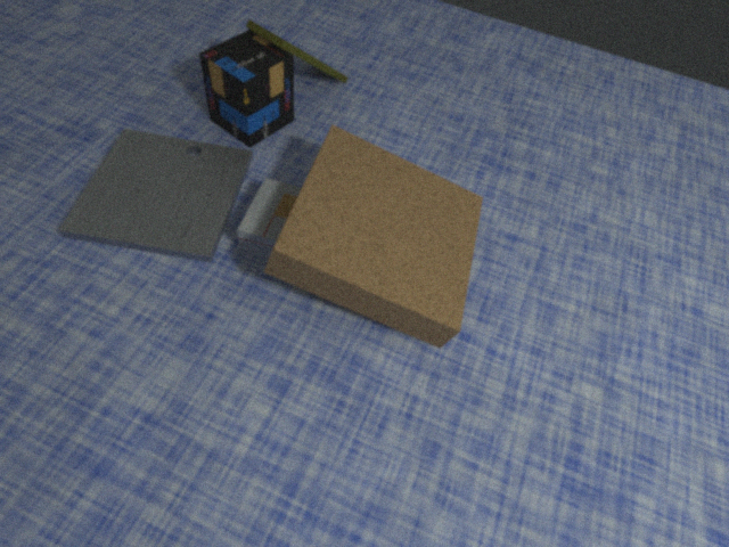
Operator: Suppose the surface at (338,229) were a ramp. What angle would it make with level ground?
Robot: 15°
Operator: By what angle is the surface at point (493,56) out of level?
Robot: 0°
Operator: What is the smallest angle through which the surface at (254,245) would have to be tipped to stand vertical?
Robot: 0°
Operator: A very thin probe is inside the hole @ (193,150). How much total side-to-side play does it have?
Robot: 1.5 cm
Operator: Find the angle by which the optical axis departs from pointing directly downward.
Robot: 36°
